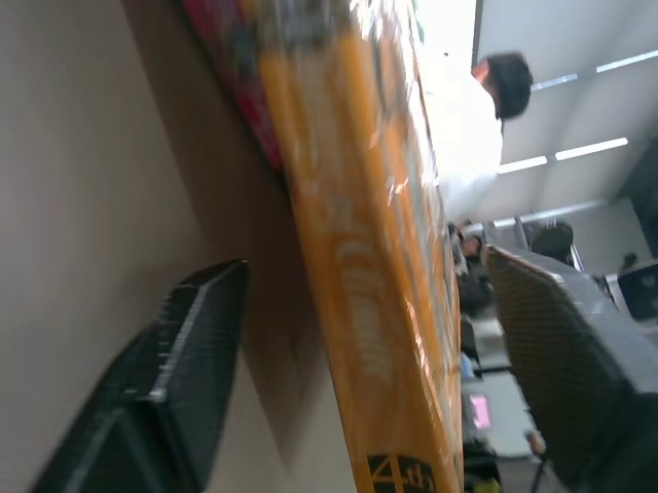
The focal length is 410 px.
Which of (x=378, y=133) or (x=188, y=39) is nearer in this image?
(x=378, y=133)

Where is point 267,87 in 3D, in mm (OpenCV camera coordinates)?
(-12, -32, 81)

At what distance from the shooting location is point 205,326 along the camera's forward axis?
0.072 meters

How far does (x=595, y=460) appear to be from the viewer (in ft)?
0.220

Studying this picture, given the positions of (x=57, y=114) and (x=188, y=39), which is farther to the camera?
(x=188, y=39)

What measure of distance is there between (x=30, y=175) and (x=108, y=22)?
0.045m

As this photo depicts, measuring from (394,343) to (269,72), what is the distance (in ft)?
0.205

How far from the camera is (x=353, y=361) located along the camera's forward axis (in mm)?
93

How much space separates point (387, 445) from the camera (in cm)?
9.6

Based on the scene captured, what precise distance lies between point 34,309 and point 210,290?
2.8 centimetres

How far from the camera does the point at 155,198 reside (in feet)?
0.308

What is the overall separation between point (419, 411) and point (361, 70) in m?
0.074

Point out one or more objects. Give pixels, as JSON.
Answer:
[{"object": "person", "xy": [463, 124]}]

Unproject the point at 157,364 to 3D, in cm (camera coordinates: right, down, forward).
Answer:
(-2.6, 1.8, 6.2)

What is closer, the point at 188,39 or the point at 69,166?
the point at 69,166

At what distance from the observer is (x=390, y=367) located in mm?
91

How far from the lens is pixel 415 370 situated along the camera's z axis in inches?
3.55

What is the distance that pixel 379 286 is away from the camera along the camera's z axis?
86 millimetres
